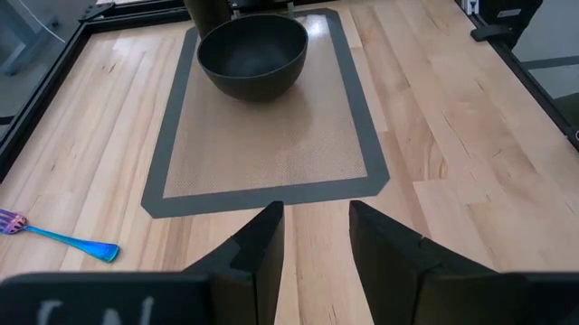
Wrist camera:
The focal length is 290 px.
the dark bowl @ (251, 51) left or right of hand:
left
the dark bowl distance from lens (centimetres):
45.2
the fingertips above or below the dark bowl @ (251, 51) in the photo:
below
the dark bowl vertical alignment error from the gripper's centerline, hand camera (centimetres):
6.8 up
